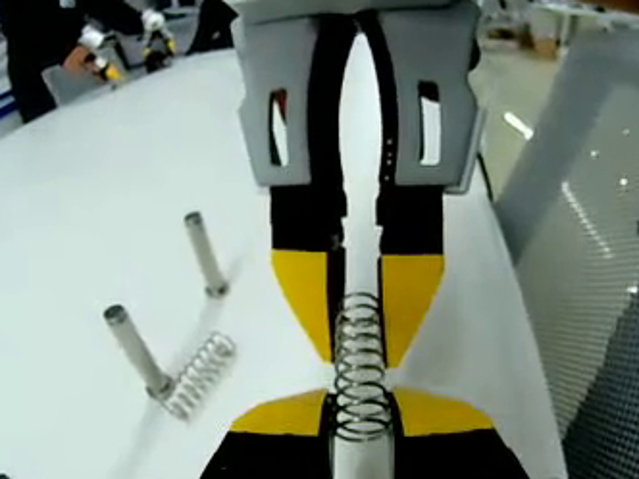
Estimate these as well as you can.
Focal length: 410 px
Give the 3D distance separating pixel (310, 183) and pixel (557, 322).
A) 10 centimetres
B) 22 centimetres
B
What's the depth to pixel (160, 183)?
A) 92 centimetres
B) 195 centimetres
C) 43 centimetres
C
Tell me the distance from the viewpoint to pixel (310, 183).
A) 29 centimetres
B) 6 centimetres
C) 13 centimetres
C
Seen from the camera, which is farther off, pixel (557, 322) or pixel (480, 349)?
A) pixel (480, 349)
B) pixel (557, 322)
B
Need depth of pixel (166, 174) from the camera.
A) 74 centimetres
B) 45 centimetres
B
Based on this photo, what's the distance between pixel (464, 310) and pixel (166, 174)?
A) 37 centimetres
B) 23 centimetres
A
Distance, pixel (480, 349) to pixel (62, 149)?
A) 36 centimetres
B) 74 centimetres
B
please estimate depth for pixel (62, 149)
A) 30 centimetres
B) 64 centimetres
B
